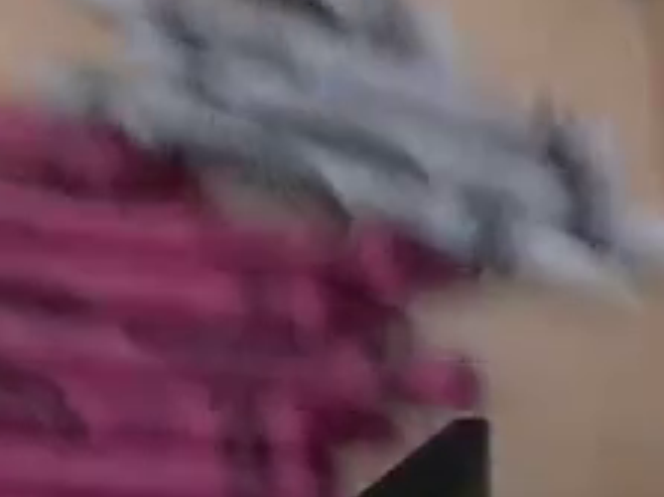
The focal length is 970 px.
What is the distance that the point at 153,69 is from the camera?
0.153m

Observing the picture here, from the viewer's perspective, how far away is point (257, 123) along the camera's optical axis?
149 millimetres

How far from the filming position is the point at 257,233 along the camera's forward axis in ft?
0.479

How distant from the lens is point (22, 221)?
14.9 centimetres

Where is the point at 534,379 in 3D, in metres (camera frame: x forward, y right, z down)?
(0.141, 0.030, 0.019)

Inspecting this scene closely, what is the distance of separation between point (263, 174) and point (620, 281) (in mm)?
55

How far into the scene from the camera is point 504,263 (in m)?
0.139

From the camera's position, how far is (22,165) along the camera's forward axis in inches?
5.97

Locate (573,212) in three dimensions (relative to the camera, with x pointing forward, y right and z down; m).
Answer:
(0.140, 0.036, -0.005)

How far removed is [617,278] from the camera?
13.9cm

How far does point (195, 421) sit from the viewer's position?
0.140 meters

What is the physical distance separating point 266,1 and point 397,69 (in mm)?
24

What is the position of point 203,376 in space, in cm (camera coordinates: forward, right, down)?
(14.1, -1.7, 1.8)

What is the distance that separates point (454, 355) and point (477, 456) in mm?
51

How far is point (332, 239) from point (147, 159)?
0.029m

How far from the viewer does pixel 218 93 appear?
0.150 metres

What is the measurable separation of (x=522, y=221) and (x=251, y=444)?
0.162 feet

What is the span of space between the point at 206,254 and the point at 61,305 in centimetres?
2.1
